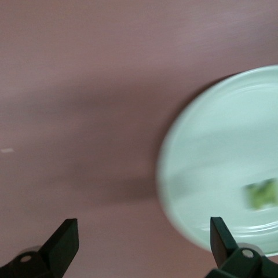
### how far ahead of the gripper tips is the green letter at [263, 194] along its axis
0.073 m

### What left-right shift would put the TCP in line with the green letter at [263, 194]?
right 0.123 m

